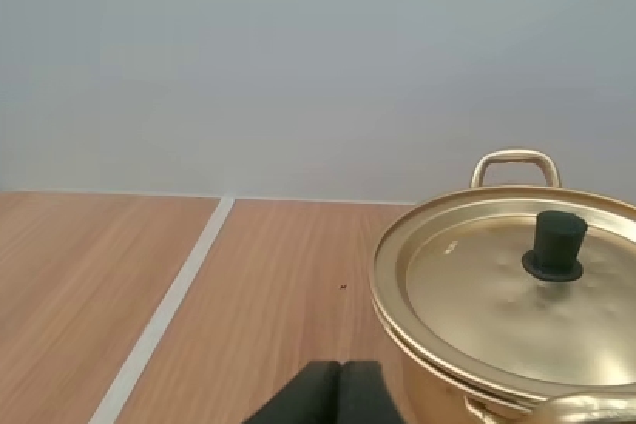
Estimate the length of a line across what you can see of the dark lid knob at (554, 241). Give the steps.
Actual span: about 3.0 cm
Endpoints: (551, 279), (558, 212)
Apparent span = sqrt((558 - 551)^2 + (279 - 212)^2) = 67 px
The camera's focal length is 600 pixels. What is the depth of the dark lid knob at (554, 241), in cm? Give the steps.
Depth = focal length * actual span / apparent span = 600 * 3.0 / 67 = 26.9 cm
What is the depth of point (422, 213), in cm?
32.4
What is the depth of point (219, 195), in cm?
48.9
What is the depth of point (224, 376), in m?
0.315
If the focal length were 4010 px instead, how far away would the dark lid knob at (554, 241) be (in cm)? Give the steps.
Depth = focal length * actual span / apparent span = 4010 * 3.0 / 67 = 179.6 cm
